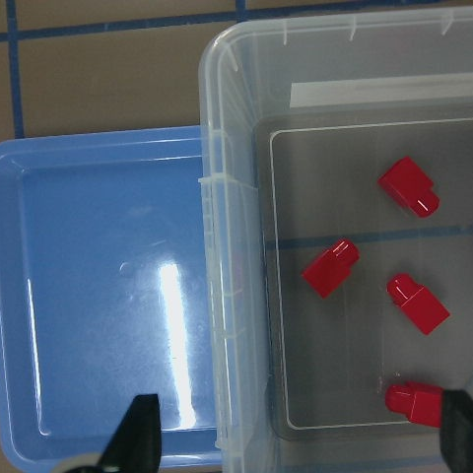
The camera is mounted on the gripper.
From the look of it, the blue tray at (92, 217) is 47 centimeters from the camera.
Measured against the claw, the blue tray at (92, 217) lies left.
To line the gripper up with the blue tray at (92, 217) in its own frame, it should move 19 centimeters left and 4 centimeters up.
